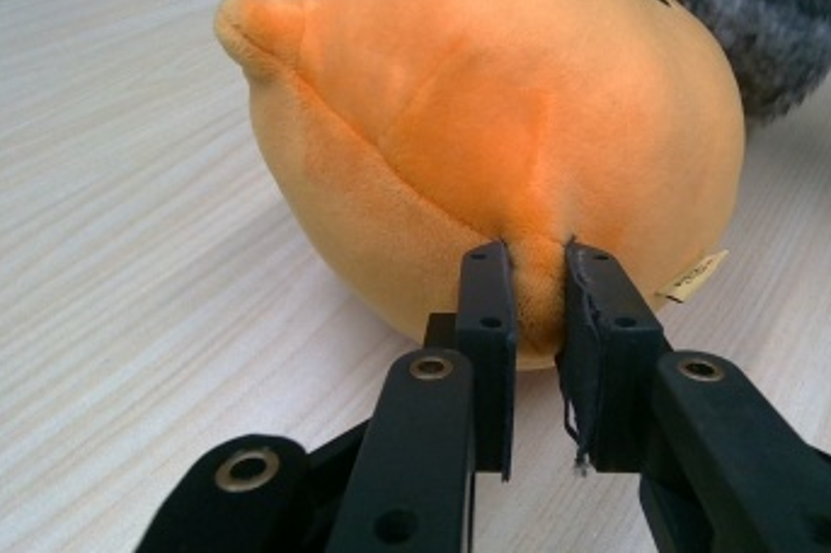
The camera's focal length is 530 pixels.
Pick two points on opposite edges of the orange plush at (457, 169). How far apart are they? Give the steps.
Real size ≈ 11.5 cm
Edges: (272, 169), (737, 169)
Size in pixels = 737 - 272 = 465 px
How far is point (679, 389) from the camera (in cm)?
6.7
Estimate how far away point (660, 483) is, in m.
0.07
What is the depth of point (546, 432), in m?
0.15
